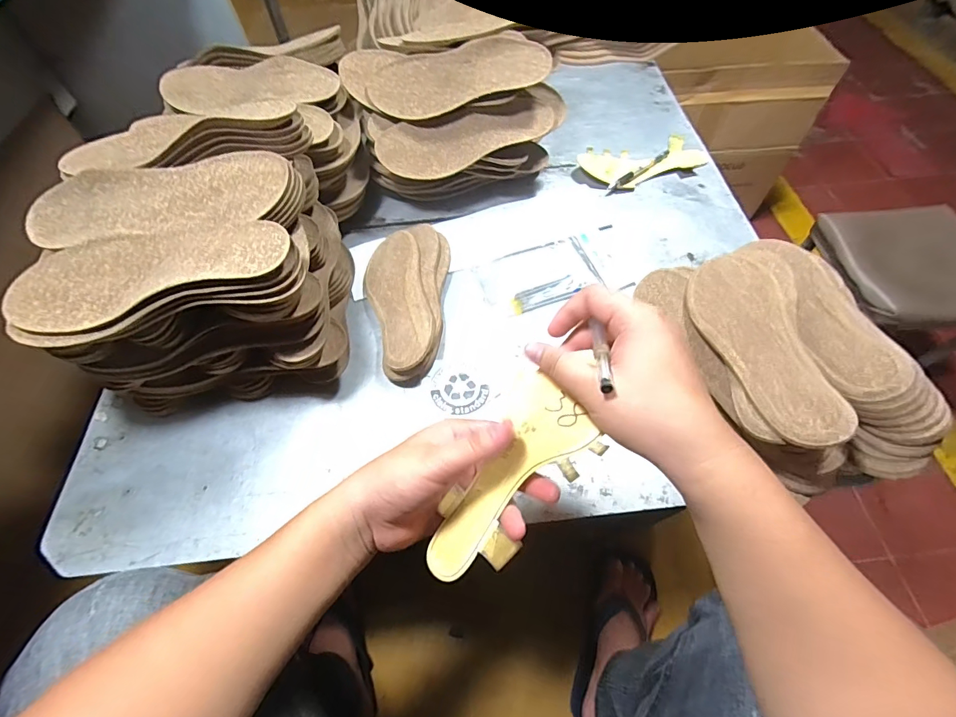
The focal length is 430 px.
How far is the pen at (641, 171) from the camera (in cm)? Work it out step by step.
Opposite edges: (606, 192), (669, 151)
True size across the line of sight ≈ 12.2 cm
Size in the image = sqrt((669 - 606)^2 + (192 - 151)^2) = 75 px
Distance = focal length * true size / size in the image = 430 * 12.2 / 75 = 69.9 cm
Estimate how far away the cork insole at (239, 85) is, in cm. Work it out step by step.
Opposite edges: (158, 89), (340, 81)
True size across the line of sight ≈ 24.2 cm
Size in the image = sqrt((340 - 158)^2 + (89 - 81)^2) = 182 px
Distance = focal length * true size / size in the image = 430 * 24.2 / 182 = 57.2 cm
